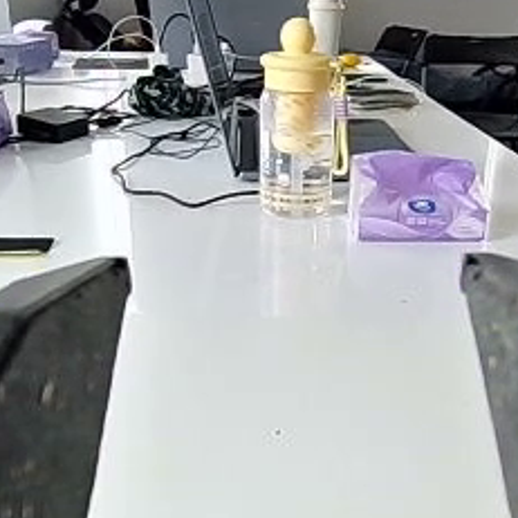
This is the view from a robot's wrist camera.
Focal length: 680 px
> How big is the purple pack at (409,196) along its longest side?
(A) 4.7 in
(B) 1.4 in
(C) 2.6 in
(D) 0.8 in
(A) 4.7 in
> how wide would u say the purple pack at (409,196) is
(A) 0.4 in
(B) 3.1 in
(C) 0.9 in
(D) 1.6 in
(B) 3.1 in
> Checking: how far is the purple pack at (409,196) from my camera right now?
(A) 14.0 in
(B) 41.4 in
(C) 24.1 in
(C) 24.1 in
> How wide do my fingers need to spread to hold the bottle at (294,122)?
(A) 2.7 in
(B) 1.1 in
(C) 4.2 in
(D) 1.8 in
(A) 2.7 in
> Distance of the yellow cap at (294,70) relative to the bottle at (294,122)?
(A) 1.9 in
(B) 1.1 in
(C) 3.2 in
(A) 1.9 in
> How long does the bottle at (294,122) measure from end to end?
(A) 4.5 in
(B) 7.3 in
(B) 7.3 in
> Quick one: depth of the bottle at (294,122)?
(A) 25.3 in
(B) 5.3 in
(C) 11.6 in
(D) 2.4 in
(A) 25.3 in
